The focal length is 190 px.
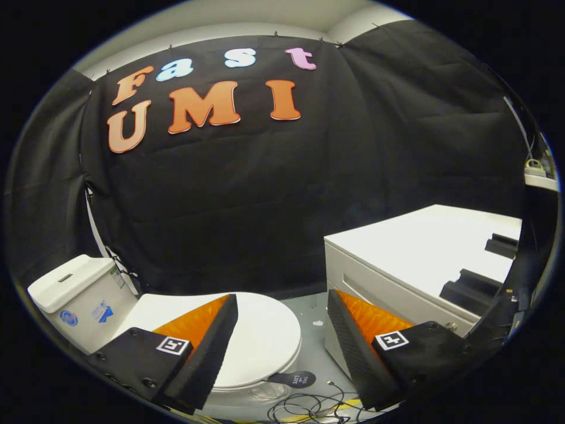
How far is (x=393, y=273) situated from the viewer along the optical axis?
252mm

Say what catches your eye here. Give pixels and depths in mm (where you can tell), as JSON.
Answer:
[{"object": "white cabinet", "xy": [417, 248], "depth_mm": 312}, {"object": "tank", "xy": [76, 295]}, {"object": "closed toilet lid", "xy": [258, 335]}]

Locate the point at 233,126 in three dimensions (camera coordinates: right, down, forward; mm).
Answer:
(-259, -526, 921)

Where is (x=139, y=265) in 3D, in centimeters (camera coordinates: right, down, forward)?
(-98.3, 41.1, 100.9)

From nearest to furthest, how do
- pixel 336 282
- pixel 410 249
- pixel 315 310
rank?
pixel 410 249 → pixel 336 282 → pixel 315 310

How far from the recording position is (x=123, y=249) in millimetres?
964

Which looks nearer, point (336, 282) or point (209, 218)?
point (336, 282)

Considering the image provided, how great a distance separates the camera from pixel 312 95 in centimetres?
97.0

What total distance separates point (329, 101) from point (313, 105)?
4.55 inches

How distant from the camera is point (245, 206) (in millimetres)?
1033

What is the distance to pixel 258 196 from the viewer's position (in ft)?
3.396

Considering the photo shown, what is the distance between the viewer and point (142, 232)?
0.948m

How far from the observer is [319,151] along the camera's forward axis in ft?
3.443

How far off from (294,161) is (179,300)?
0.927 m

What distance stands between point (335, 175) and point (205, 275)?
42.36 inches

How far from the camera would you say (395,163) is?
1024mm

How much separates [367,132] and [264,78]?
75.4 cm

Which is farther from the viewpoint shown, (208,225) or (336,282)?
(208,225)
